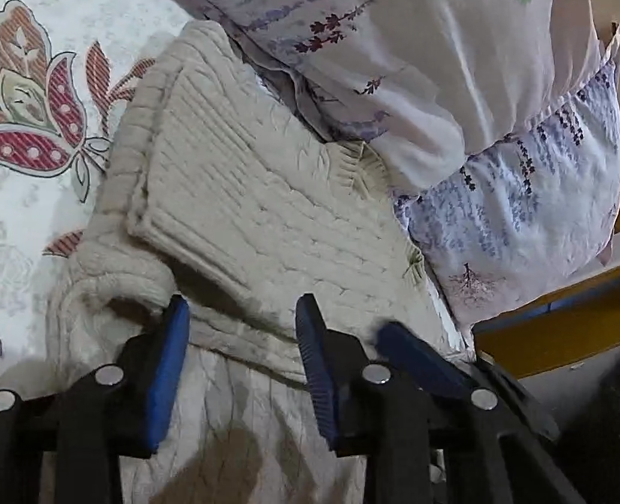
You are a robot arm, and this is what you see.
> Can you see whether pixel (103, 209) or pixel (68, 400) is farther from the camera?
A) pixel (103, 209)
B) pixel (68, 400)
A
> Estimate the distance from the camera to pixel (86, 59).
A) 17.5 centimetres
B) 11.6 centimetres
C) 26.4 centimetres
B
> Does pixel (362, 187) appear deeper in the image than pixel (360, 407)?
A) Yes
B) No
A
> camera to pixel (450, 9) distance pls
A) 38.3 centimetres
B) 19.0 centimetres
B
